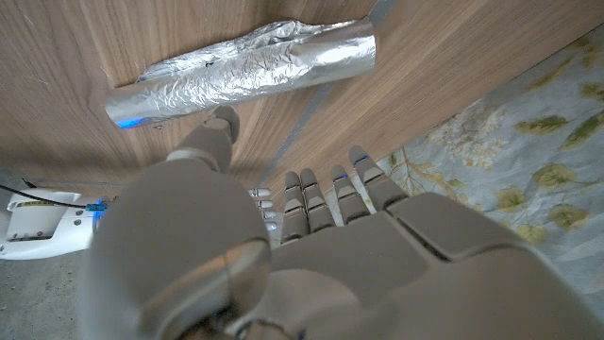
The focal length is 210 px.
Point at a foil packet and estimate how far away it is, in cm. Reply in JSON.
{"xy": [247, 69], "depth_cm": 21.5}
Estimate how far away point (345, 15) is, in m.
0.210
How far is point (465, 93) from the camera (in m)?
0.332
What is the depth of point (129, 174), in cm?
44.8
